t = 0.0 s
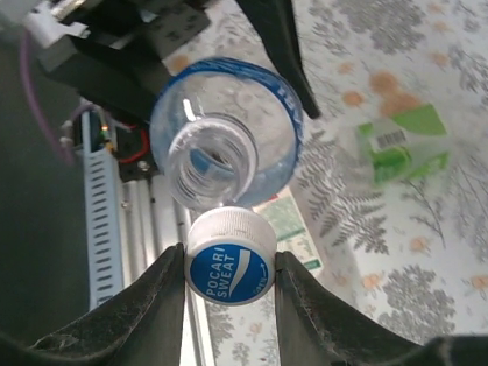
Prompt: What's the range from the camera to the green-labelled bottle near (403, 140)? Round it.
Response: Approximately 42 centimeters.

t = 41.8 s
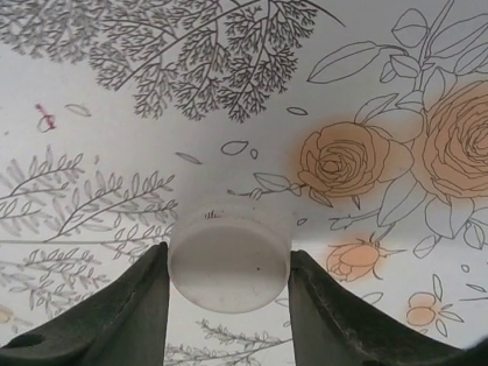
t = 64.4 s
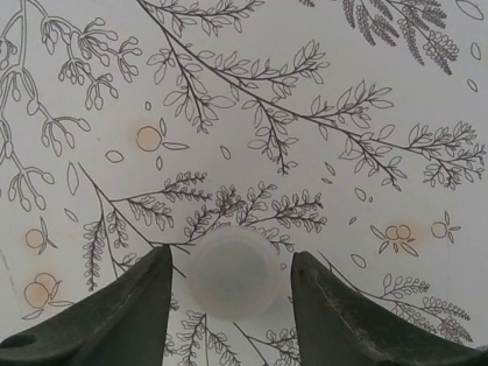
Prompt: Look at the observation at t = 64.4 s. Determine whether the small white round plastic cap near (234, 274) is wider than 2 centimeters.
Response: Yes

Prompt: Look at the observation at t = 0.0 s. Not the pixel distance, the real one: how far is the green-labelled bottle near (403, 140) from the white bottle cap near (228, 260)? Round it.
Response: Around 33 centimeters, point to point.

